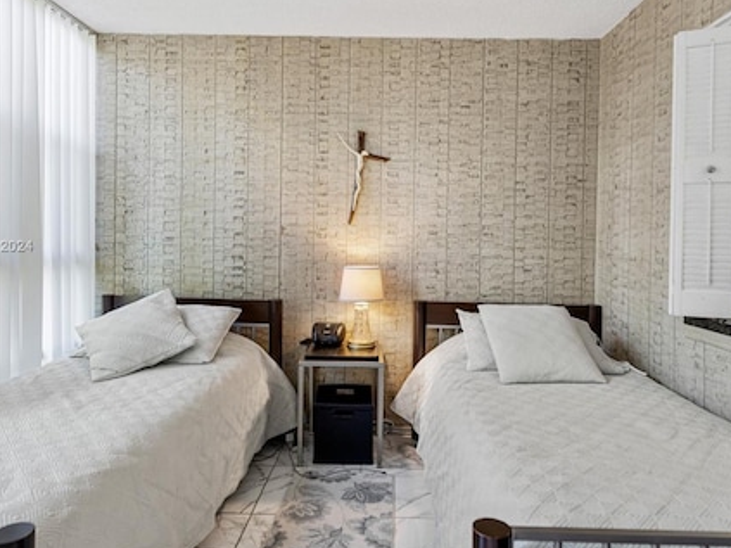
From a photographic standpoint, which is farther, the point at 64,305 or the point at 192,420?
the point at 64,305

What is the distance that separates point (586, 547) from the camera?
1276 mm

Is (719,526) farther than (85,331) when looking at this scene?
No

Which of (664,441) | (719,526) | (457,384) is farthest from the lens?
(457,384)

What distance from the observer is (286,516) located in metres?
2.61

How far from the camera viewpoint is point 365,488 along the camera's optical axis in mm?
2903

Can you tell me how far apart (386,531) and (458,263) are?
5.67 feet

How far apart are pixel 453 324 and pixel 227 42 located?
7.83ft

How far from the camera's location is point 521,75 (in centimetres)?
351

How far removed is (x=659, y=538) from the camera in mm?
1123

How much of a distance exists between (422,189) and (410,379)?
123 cm

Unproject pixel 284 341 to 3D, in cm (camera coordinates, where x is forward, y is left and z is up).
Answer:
(364, 54, -45)

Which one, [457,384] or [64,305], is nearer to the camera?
[457,384]

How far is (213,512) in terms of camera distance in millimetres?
2330

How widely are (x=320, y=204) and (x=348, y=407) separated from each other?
1312mm

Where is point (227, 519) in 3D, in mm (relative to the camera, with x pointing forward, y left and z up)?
(2574, 644, -1137)

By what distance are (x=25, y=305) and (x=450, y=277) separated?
2497 mm

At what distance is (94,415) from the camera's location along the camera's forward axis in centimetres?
212

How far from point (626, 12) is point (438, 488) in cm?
283

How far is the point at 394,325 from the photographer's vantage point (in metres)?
3.63

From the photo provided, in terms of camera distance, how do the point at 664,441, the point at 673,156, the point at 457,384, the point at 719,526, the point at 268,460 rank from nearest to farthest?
the point at 719,526 < the point at 664,441 < the point at 673,156 < the point at 457,384 < the point at 268,460

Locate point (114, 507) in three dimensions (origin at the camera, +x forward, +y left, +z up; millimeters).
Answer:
(1586, 720, -667)

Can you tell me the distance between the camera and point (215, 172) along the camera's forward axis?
3.57 meters
